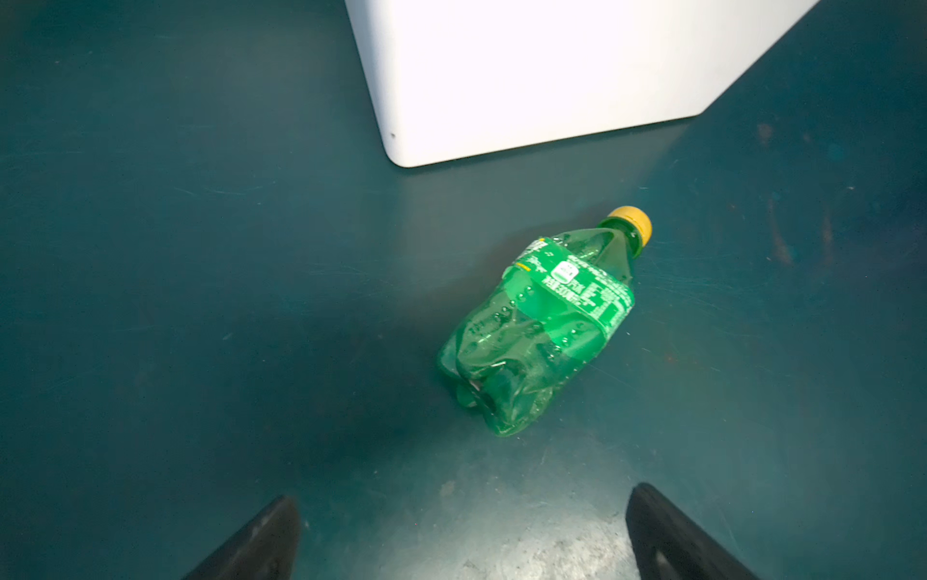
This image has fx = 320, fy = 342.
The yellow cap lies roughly 190 millimeters from the fingertips.
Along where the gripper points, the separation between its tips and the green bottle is 89 millimeters.
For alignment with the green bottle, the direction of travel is right.
